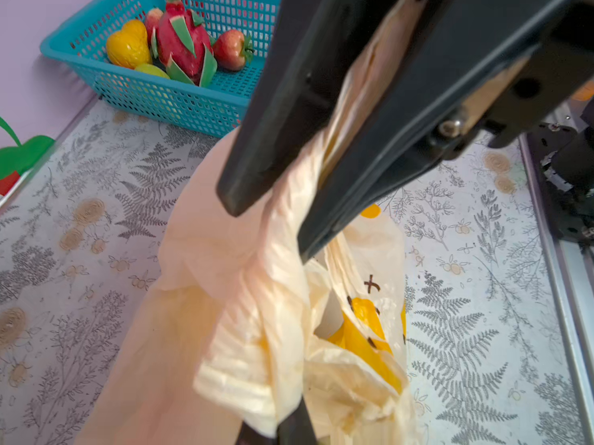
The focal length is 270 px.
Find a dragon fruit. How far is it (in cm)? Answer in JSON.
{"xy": [181, 32], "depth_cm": 41.6}
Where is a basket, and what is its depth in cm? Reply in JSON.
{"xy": [234, 6], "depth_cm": 47.1}
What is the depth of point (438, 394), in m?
0.269
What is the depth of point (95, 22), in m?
0.432
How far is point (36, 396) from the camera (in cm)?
27.0
